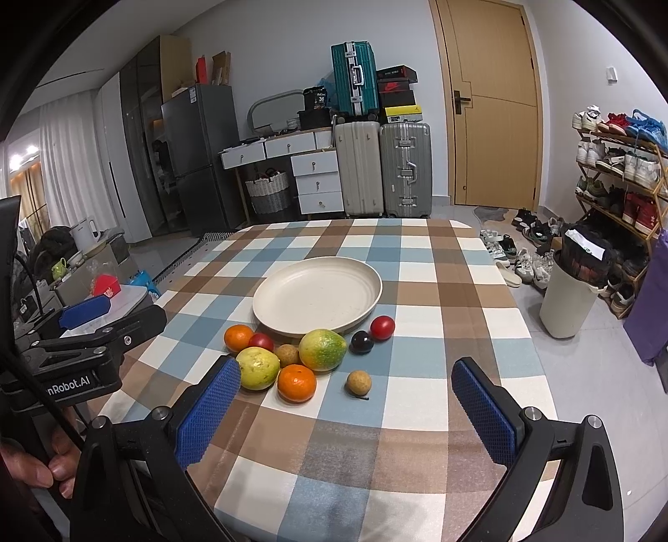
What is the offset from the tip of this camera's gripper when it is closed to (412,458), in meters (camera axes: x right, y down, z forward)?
(0.058, 0.117, 0.060)

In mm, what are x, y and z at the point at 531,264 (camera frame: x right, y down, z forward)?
(984, -128, 1104)

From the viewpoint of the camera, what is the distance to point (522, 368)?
0.804 ft

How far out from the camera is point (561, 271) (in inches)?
26.19

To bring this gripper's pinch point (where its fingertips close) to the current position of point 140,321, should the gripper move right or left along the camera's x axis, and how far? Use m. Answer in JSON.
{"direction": "left", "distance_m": 0.122}

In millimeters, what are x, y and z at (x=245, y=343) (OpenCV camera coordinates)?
(-130, 70, 307)

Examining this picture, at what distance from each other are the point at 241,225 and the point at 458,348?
2321 mm

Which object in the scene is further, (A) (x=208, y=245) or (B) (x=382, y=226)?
(A) (x=208, y=245)

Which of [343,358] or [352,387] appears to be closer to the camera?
[352,387]

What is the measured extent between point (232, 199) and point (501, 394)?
2.461 m

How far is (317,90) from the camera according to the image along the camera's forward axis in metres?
1.420

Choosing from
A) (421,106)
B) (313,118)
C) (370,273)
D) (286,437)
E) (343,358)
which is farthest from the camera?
(421,106)

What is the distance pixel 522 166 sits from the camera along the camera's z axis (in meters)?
1.775

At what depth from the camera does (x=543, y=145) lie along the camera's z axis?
61.95 inches

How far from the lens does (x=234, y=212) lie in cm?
214.9

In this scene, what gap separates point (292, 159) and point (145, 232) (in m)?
2.294

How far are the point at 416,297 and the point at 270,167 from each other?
2189mm

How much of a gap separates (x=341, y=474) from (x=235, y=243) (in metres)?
0.638

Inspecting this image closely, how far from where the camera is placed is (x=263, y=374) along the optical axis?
24.9 centimetres

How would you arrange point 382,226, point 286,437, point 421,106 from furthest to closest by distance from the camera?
1. point 421,106
2. point 382,226
3. point 286,437

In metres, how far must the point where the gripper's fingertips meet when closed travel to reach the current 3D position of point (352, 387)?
0.136

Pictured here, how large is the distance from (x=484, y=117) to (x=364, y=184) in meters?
1.303

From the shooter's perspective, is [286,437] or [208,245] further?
[208,245]

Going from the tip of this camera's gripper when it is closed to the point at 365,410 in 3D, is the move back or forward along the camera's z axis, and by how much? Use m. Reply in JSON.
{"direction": "forward", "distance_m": 0.110}

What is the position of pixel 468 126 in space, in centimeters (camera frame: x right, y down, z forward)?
(104.7, -140.6, 170.1)

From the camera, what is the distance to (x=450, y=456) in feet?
0.603

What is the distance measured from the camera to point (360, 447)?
20.6 cm
